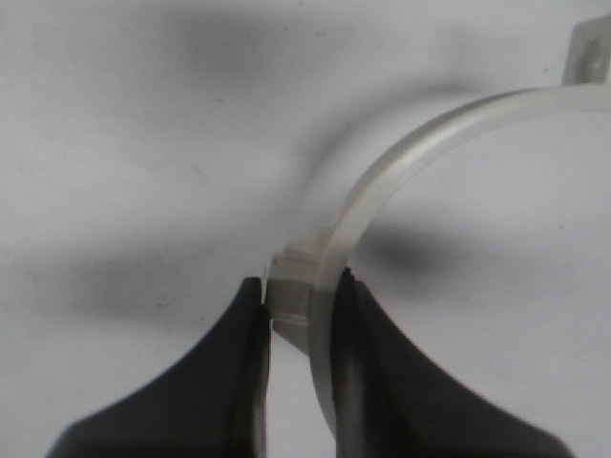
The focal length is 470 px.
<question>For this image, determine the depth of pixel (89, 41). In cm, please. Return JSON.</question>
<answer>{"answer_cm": 13.6}</answer>
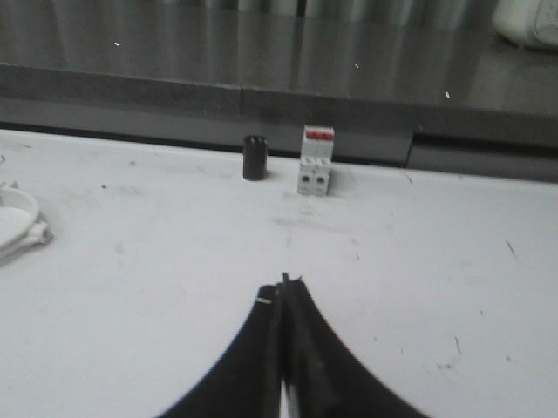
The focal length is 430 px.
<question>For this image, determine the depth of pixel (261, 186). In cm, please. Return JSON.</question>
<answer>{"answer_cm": 51.8}</answer>
